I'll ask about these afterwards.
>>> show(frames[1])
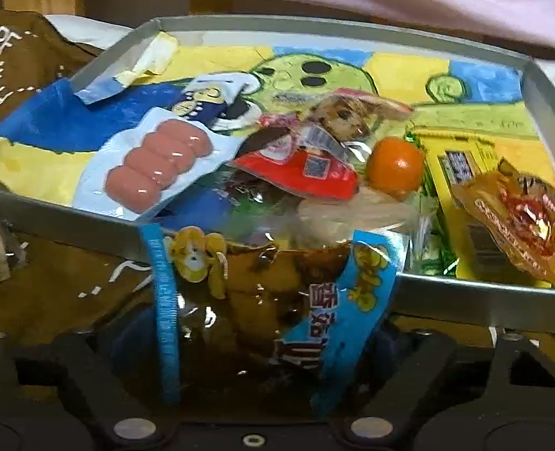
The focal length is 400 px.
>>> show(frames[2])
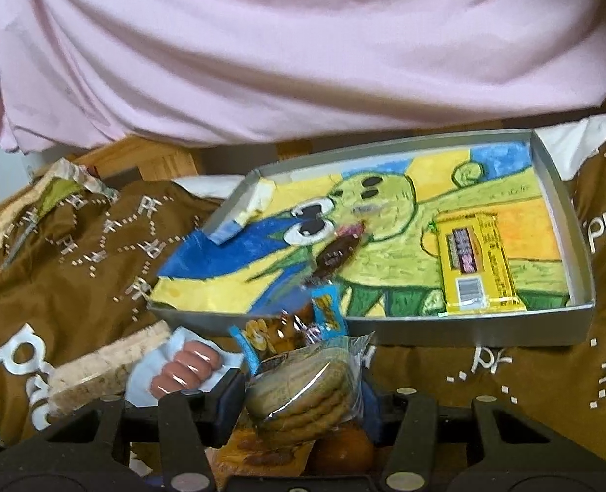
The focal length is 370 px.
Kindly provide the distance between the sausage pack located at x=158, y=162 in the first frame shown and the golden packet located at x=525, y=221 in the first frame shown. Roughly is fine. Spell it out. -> Eighteen centimetres
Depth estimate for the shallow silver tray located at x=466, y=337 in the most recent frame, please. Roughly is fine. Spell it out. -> Twenty centimetres
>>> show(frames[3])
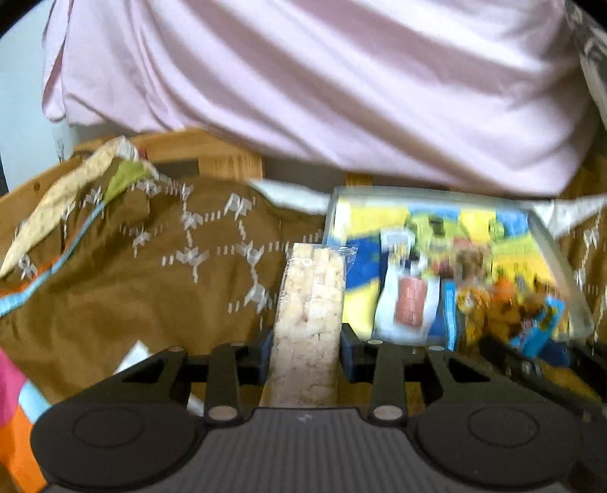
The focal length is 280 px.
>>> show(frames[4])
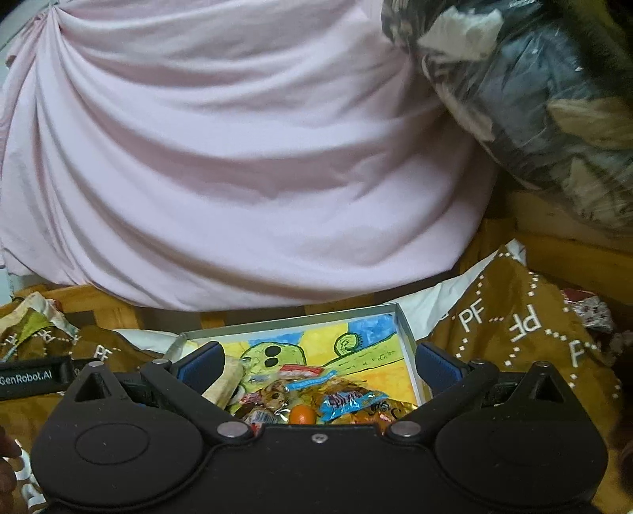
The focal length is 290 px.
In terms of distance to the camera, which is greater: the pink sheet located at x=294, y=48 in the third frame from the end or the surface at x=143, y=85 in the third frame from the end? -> The surface at x=143, y=85 in the third frame from the end
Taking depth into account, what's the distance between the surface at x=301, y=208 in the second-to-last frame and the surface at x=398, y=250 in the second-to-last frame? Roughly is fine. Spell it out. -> Seventeen centimetres
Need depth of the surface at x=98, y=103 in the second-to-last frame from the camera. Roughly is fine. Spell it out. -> Thirty-six centimetres
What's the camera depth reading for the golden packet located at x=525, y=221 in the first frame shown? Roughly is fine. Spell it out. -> Fifteen centimetres
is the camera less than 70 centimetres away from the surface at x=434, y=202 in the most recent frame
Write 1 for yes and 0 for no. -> 1
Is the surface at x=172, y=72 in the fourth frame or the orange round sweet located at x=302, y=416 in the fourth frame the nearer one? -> The orange round sweet located at x=302, y=416 in the fourth frame
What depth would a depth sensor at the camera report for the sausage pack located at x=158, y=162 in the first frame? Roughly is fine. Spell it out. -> Twenty centimetres
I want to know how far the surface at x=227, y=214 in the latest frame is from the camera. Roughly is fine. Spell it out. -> Forty-six centimetres
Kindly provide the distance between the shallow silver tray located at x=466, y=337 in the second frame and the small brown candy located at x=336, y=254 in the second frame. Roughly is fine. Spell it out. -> Fourteen centimetres
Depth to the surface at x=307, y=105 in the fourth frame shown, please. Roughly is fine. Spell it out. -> Forty-five centimetres
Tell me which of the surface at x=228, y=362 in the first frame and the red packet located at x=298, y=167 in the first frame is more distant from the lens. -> The red packet located at x=298, y=167 in the first frame
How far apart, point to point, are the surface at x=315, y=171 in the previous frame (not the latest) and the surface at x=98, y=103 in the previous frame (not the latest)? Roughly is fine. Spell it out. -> Forty-five centimetres
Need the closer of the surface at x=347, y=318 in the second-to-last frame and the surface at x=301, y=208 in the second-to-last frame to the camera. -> The surface at x=347, y=318 in the second-to-last frame
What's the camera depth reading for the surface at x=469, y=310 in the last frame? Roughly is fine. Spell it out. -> Thirty centimetres
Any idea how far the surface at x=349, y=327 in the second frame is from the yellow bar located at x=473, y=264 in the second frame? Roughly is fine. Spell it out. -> Ten centimetres
